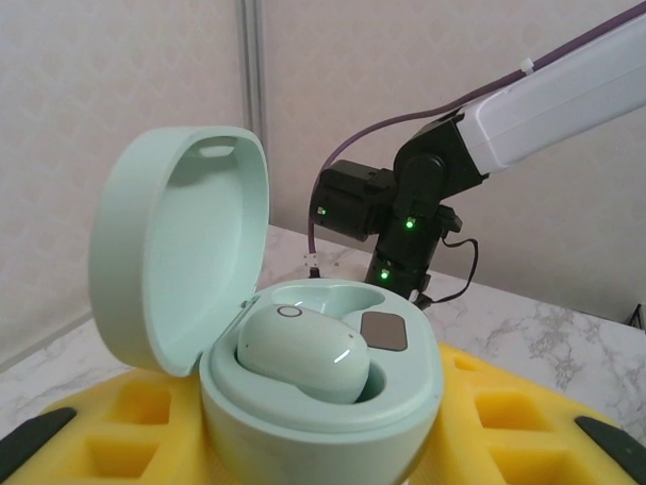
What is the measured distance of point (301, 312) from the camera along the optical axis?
68 millimetres

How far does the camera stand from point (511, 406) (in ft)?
0.214

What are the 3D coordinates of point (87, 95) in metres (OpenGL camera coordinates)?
(-0.313, 0.196, -0.544)

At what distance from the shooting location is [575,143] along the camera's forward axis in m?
0.608

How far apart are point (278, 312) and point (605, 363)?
2.037ft

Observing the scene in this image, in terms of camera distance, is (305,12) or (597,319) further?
(305,12)

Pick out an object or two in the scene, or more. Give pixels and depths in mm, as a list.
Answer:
- pale green case (323,411): 53 mm

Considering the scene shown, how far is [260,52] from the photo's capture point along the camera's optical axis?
30.89 inches

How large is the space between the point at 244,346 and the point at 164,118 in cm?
68.5

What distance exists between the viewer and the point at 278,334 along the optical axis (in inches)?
2.46

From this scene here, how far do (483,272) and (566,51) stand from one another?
524 mm

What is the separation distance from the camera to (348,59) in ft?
2.365

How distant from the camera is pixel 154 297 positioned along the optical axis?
0.220ft

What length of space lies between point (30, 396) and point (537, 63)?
0.608 metres

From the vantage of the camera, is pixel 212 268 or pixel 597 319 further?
pixel 597 319

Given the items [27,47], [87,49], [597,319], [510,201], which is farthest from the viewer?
[510,201]

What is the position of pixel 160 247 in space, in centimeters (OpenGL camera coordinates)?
(-2.7, -0.1, -6.8)

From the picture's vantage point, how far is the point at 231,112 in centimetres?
80.5
